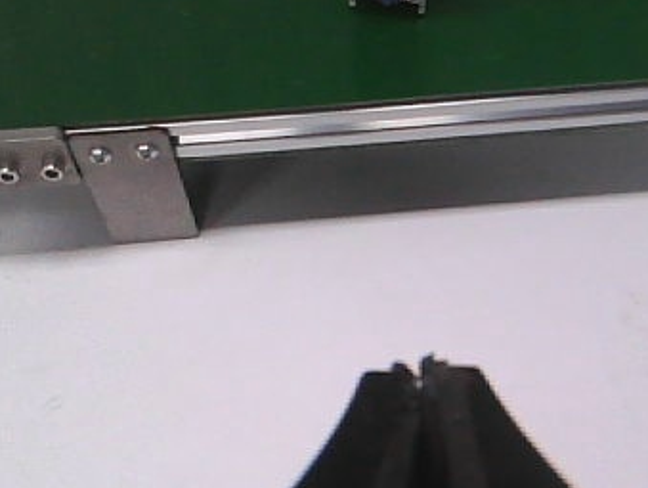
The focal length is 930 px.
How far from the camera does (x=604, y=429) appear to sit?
332 millimetres

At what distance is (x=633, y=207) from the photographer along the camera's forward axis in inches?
14.96

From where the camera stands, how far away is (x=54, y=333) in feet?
1.193

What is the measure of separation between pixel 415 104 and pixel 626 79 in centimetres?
7.6

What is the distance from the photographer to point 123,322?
365 mm

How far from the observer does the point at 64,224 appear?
1.273 ft

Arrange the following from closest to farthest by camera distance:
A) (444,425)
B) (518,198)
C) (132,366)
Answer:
(444,425) → (132,366) → (518,198)

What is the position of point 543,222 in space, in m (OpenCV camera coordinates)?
(0.090, -0.009, 0.379)

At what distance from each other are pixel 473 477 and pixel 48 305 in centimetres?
30.5

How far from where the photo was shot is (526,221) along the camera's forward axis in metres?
0.380

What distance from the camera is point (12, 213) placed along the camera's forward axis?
1.287ft

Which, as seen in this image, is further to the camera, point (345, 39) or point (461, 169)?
point (461, 169)

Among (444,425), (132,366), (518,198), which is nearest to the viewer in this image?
(444,425)

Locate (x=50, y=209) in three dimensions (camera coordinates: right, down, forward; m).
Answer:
(-0.109, -0.014, 0.392)

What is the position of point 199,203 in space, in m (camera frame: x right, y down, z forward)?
(-0.051, -0.017, 0.391)

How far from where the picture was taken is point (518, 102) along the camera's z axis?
32.8cm

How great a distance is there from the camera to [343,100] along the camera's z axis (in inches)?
12.92

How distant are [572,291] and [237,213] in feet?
0.455

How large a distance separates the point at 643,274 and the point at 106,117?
211 mm

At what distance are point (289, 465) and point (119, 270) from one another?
105 mm

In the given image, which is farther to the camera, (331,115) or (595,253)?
(595,253)

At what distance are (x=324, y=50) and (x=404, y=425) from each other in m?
0.252
